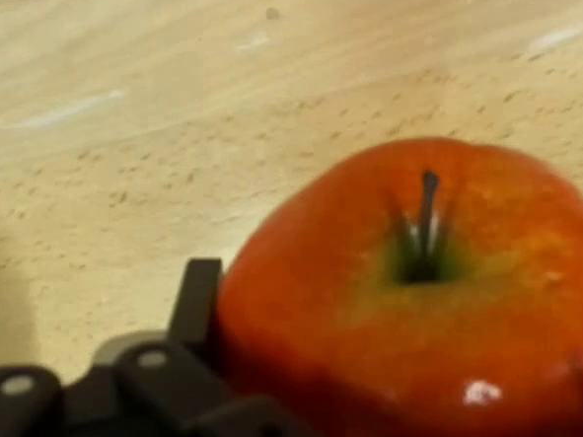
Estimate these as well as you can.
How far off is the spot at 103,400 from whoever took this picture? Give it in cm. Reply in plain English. Relative to the camera, the spot at 103,400 sits at a depth of 10.7 cm.
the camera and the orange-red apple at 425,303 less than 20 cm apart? yes
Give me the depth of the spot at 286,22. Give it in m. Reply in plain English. In this image, the depth of the spot at 286,22 is roughly 0.214 m.
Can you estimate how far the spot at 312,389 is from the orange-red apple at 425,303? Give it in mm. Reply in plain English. The distance from the orange-red apple at 425,303 to the spot at 312,389 is 23 mm.
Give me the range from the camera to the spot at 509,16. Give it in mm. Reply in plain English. Seen from the camera, the spot at 509,16 lies at a depth of 205 mm.
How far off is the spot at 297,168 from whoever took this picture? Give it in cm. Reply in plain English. The spot at 297,168 is at a depth of 23.4 cm.
